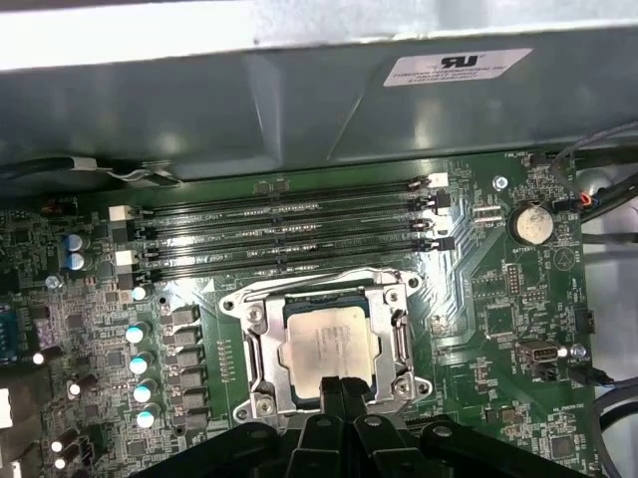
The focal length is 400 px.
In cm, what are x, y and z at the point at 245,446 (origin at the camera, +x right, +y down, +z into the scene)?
(-1.8, 5.2, 10.0)

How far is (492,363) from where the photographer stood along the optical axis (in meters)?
0.209

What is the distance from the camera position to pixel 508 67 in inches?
3.74

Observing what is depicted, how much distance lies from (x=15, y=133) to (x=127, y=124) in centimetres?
3.1

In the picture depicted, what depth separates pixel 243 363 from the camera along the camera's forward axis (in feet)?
0.650

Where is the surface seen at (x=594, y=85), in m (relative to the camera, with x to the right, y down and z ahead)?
(0.083, -0.047, 0.116)

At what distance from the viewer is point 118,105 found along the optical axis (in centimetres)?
10.2

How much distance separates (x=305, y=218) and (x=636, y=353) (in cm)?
21.1

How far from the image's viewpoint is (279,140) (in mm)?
143

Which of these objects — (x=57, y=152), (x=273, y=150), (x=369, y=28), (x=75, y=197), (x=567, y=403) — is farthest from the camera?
(x=567, y=403)

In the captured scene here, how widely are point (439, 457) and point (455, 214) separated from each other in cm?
13.0

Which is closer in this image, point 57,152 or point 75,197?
point 57,152

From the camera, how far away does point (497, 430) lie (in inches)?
8.25

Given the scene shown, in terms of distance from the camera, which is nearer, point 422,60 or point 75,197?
point 422,60

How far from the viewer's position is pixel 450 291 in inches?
8.10

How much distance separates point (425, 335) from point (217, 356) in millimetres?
106

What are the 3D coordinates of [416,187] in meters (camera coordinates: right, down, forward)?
(0.049, -0.028, 0.196)

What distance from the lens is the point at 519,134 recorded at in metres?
0.175

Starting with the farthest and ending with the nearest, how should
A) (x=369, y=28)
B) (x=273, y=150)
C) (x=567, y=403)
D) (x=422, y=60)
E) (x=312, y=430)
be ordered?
(x=567, y=403) → (x=273, y=150) → (x=312, y=430) → (x=422, y=60) → (x=369, y=28)

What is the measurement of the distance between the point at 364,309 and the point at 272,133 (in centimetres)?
10.0

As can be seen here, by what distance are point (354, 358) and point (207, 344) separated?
0.239 ft

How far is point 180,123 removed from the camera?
0.121m
